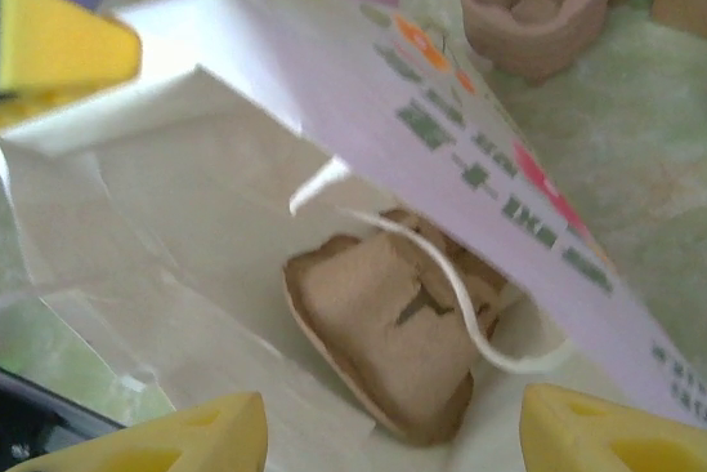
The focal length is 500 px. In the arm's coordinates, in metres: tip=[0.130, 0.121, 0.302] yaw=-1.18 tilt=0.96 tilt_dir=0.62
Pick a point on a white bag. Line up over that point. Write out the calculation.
White bag: pixel (278, 99)
Going straight down, the gripper lands at: (524, 460)
Gap right in the image ~ -0.024 m
Gap up in the image ~ 0.071 m
Image right, in the arm's axes = (cos(yaw), sin(yaw)) = (cos(-1.18), sin(-1.18)) = (0.381, -0.925)
Image up, in the arm's axes = (-sin(yaw), cos(yaw)) = (0.925, 0.381)
Move = gap right * image right + gap up * image up = -0.024 * (0.381, -0.925) + 0.071 * (0.925, 0.381) = (0.057, 0.049) m
Target = tip + move = (0.130, 0.121) + (0.057, 0.049) = (0.187, 0.170) m
Distance to move = sqrt(0.057**2 + 0.049**2) = 0.075 m
Already lined up (within 0.02 m)? 0.075 >= 0.02, so no
